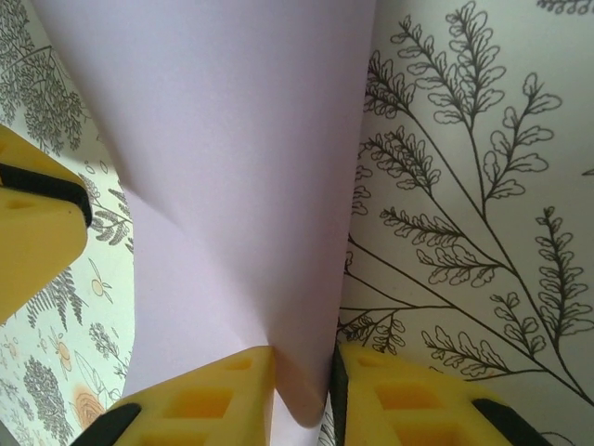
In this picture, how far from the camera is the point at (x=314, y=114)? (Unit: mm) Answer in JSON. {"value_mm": 83}
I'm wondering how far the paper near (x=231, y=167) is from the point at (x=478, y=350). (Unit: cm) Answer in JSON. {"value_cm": 7.5}
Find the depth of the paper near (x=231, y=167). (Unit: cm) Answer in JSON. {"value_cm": 9.9}
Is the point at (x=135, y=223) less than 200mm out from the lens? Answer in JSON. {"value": true}
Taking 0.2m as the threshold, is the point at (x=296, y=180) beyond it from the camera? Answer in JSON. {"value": false}
